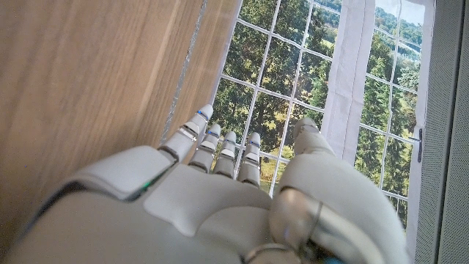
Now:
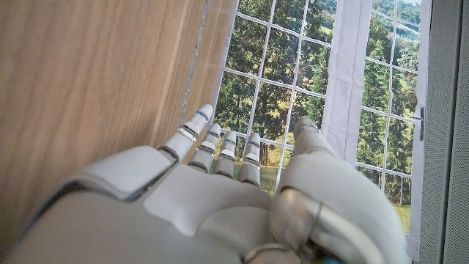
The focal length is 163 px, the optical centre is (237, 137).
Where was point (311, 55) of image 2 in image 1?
[311, 67]
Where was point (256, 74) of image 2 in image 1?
[254, 83]
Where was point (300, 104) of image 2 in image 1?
[297, 117]
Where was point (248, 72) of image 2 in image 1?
[245, 80]
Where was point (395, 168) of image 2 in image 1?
[391, 189]
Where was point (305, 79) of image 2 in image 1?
[304, 92]
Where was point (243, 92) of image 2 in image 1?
[239, 100]
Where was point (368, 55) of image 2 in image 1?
[368, 72]
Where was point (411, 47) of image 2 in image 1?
[412, 67]
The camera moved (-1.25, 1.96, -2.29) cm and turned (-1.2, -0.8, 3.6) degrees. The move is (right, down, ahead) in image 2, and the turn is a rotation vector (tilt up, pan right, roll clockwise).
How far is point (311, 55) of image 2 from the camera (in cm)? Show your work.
Match in image 1: (311, 67)
Lens distortion: small, but non-square pixels can throw off triangulation
Depth ~ 61.0 cm
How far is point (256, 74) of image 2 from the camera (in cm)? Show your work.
Match in image 1: (254, 83)
Lens distortion: small
Without the rotation = (254, 83) rotated by (1.2, 0.8, -3.6) degrees = (253, 78)
Parallax in y = 78 - 74 = 4 px, too small to triangulate
Depth ~ 57.7 cm
